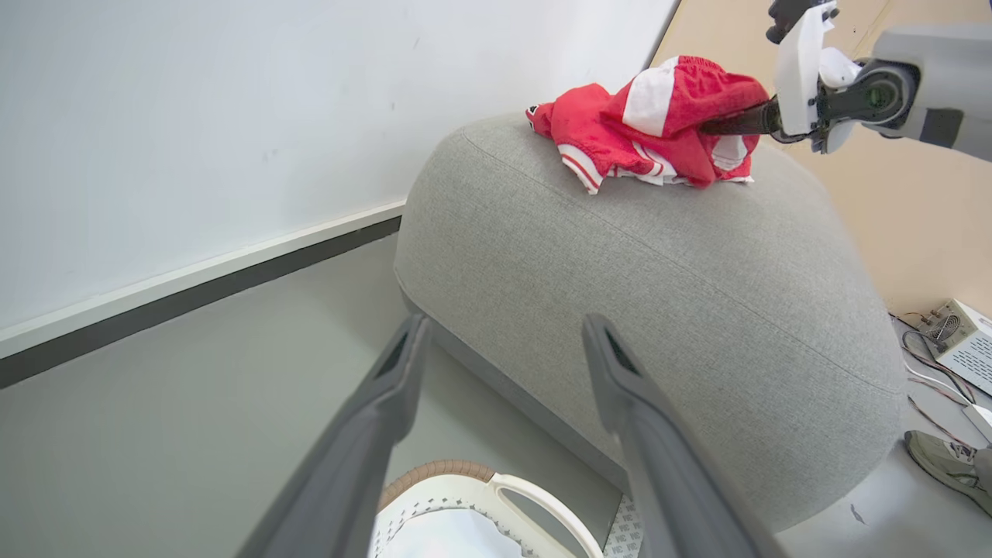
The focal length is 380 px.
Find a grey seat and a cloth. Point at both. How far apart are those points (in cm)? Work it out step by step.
Grey seat: at (718, 268), depth ≈ 33.9 cm
Cloth: at (625, 134), depth ≈ 36.0 cm
Gap in the image plane ≈ 15.2 cm
Depth gap = 36.0 − 33.9 = 2.1 cm
Total distance = √(gap in the image plane² + depth gap²) = √(15.2² + 2.1²) = 15.3 cm
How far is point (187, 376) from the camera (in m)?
0.447
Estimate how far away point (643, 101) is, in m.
0.347
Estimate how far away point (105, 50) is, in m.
0.299
